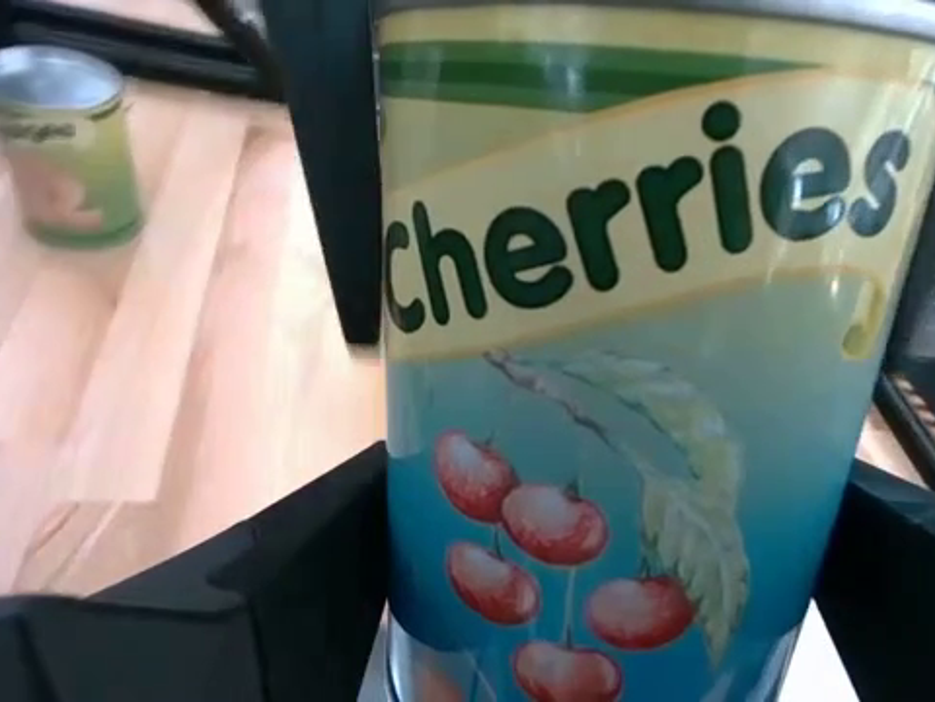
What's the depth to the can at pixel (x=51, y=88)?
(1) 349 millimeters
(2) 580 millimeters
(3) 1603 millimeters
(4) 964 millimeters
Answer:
1
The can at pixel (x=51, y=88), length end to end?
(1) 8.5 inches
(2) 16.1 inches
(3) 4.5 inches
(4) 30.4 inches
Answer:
3
